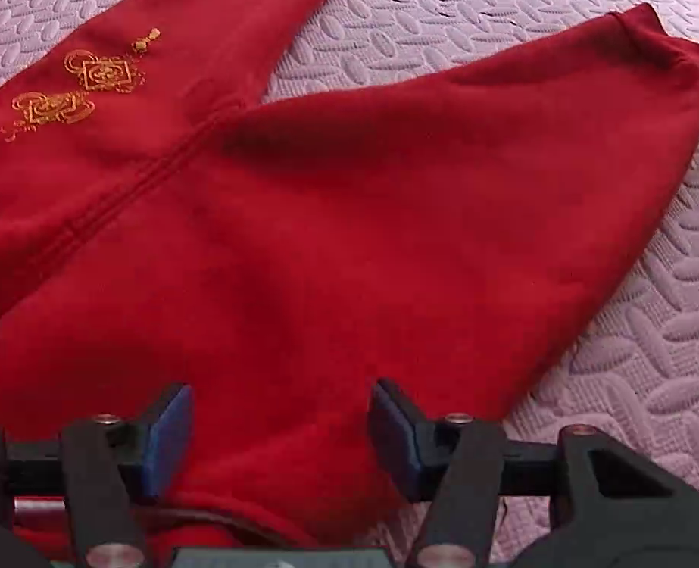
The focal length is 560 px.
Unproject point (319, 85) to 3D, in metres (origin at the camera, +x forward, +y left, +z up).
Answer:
(0.301, 0.015, 0.111)

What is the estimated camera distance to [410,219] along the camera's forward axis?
22.5 cm

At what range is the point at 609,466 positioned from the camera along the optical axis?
0.266 ft

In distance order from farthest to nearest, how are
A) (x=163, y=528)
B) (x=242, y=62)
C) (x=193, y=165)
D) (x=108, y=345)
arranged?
(x=242, y=62)
(x=193, y=165)
(x=108, y=345)
(x=163, y=528)

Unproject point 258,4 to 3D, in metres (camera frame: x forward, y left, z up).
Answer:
(0.343, 0.057, 0.189)

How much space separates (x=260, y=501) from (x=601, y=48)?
32.3 cm

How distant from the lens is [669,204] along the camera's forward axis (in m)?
0.237

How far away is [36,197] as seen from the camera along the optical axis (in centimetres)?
21.2

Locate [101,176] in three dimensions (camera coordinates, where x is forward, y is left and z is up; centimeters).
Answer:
(22.1, 10.5, 4.6)

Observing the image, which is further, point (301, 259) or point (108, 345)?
point (301, 259)

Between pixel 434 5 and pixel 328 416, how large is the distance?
32.6cm

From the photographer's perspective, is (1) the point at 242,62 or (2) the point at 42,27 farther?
(2) the point at 42,27

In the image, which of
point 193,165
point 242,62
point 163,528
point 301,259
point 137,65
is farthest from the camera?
point 137,65

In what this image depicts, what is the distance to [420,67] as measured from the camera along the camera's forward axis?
0.318m

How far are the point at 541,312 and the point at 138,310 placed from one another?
13.8 cm

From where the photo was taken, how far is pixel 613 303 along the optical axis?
0.723 ft

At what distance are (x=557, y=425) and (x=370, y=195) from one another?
0.385ft

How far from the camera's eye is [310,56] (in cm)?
32.0

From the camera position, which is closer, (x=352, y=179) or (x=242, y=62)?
(x=352, y=179)

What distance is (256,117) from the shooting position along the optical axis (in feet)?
0.765

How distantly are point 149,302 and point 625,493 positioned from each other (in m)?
0.153

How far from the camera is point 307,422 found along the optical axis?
16.0cm

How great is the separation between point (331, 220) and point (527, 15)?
27.1 cm
